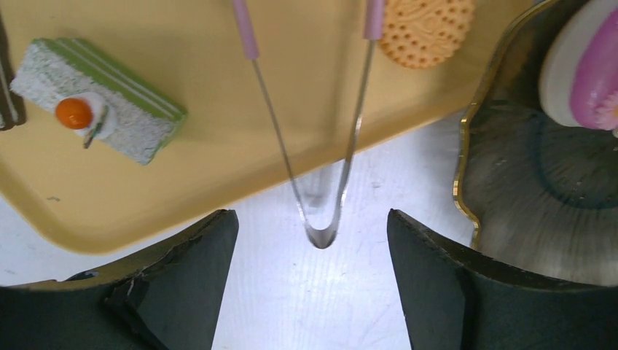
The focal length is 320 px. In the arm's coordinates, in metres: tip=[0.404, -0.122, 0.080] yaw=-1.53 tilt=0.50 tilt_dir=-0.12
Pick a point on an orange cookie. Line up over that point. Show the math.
Orange cookie: pixel (425, 23)
Where the gripper would land: (304, 178)
Offset right in the image ≈ 0.061 m
Offset up in the image ≈ 0.086 m
Image right, in the arm's axes = (cos(yaw), sin(yaw)) = (cos(-1.53), sin(-1.53)) = (0.041, -0.999)
Image up, in the arm's axes = (-sin(yaw), cos(yaw)) = (0.999, 0.041)
Move = offset right × image right + offset up × image up = 0.061 × (0.041, -0.999) + 0.086 × (0.999, 0.041) = (0.088, -0.057) m
New position = tip + move = (0.404, -0.122) + (0.088, -0.057) = (0.492, -0.179) m
Distance to move = √(0.088² + (-0.057)²) = 0.105 m
Already lined up (within 0.02 m)? 0.105 ≥ 0.02, so no
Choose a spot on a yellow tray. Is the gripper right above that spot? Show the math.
Yellow tray: pixel (97, 200)
Where the gripper would land: (304, 178)
Offset right in the image ≈ -0.132 m
Offset up in the image ≈ -0.016 m
Image right, in the arm's axes = (cos(yaw), sin(yaw)) = (cos(-1.53), sin(-1.53)) = (0.041, -0.999)
Image up, in the arm's axes = (-sin(yaw), cos(yaw)) = (0.999, 0.041)
Move = offset right × image right + offset up × image up = -0.132 × (0.041, -0.999) + (-0.016) × (0.999, 0.041) = (-0.021, 0.131) m
New position = tip + move = (0.404, -0.122) + (-0.021, 0.131) = (0.383, 0.009) m
Distance to move = √((-0.021)² + 0.131²) = 0.133 m
Lined up (within 0.02 m)? 0.133 ≥ 0.02, so no
